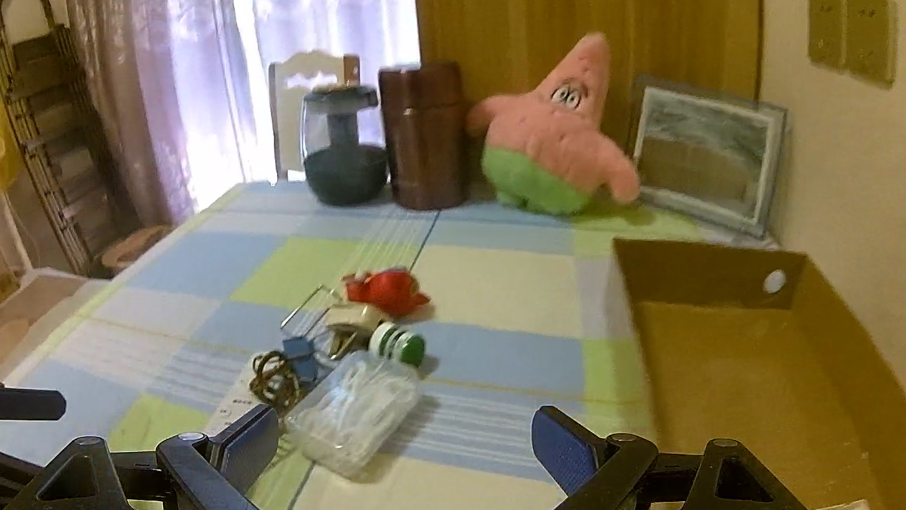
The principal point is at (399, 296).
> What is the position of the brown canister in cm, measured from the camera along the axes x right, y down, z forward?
(2.4, -24.7, 54.5)
